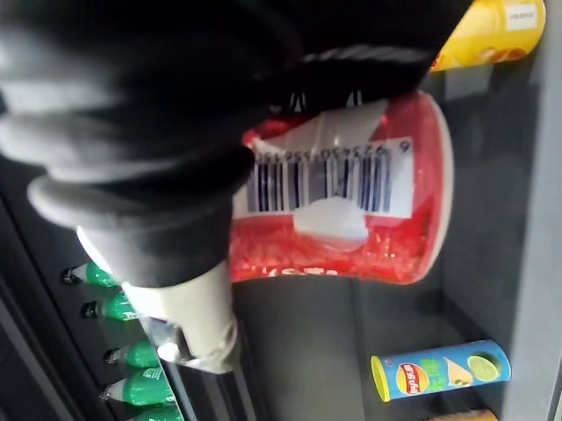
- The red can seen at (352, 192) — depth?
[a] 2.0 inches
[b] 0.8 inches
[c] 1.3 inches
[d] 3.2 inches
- d
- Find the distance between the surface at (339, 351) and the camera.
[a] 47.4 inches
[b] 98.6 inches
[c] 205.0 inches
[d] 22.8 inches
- d
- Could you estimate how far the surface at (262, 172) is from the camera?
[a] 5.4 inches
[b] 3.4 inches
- b
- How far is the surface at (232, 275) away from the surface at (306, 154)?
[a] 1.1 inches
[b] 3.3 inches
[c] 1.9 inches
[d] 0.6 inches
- c
